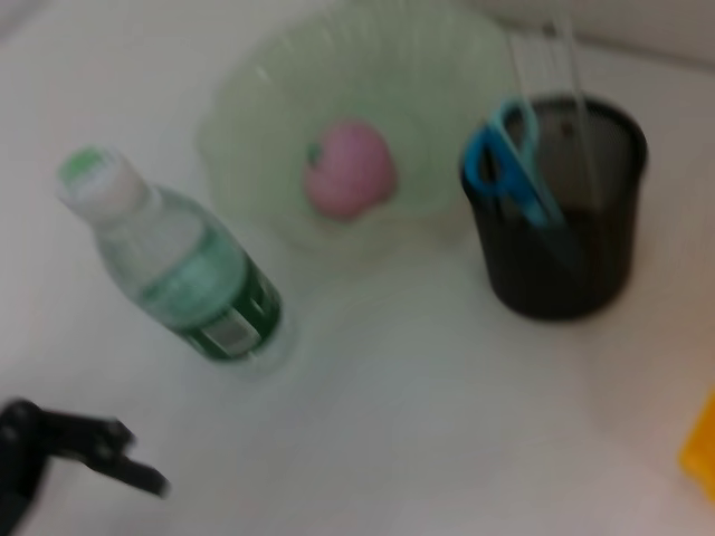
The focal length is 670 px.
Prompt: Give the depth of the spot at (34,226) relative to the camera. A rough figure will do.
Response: 52 centimetres

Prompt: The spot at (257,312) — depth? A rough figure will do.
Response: 38 centimetres

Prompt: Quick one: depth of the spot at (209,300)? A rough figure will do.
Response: 35 centimetres

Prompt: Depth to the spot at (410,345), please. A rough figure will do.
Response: 38 centimetres

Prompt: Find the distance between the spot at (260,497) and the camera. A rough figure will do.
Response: 36 centimetres

